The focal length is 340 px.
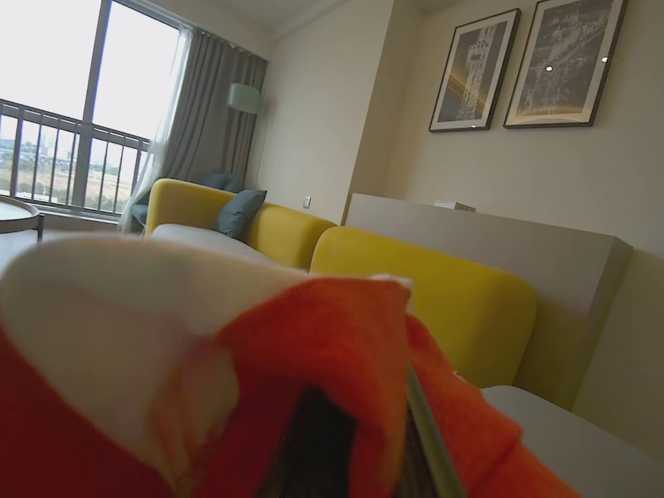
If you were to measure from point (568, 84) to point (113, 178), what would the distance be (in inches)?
134.62

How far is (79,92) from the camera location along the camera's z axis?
282.8 cm

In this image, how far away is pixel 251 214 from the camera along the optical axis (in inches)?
93.73

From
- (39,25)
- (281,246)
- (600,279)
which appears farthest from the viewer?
(39,25)

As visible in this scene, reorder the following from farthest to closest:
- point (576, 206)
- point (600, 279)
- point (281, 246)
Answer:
point (281, 246), point (576, 206), point (600, 279)

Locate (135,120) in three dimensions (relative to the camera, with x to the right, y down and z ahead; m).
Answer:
(-1.711, -1.129, 3.083)

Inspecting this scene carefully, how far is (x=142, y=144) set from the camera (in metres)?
3.15

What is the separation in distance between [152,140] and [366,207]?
92.13 inches

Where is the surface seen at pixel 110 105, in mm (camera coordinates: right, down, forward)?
(-1855, -1207, 2963)

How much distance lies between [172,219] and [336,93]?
1449 millimetres

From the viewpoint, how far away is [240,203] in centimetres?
245.5

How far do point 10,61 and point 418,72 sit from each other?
116.03 inches

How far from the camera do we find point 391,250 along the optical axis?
4.377 ft

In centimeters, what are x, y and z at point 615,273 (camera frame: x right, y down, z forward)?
(90.7, 7.9, 101.2)

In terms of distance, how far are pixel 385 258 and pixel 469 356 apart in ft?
1.67

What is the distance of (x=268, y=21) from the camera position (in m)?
3.02

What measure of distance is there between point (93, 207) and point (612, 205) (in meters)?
3.65

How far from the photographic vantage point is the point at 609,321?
111.7cm

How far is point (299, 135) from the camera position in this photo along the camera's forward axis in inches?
104.18

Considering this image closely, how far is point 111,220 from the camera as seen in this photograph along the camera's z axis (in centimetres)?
312.7

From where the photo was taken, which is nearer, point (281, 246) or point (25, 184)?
point (281, 246)

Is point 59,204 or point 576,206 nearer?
point 576,206

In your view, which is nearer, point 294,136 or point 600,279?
point 600,279
